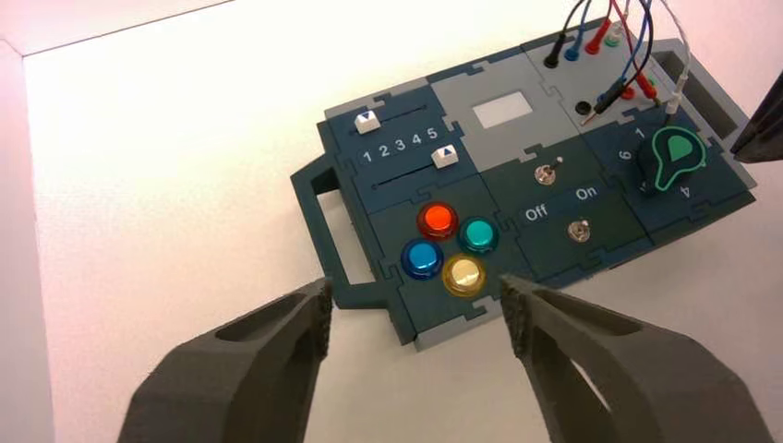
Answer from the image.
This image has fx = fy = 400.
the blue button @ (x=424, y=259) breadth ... 1.2 inches.
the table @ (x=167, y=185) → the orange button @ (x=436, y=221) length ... 11.9 inches.
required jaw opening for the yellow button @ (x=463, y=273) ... 1.3 inches.
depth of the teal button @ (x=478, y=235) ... 11.9 inches.
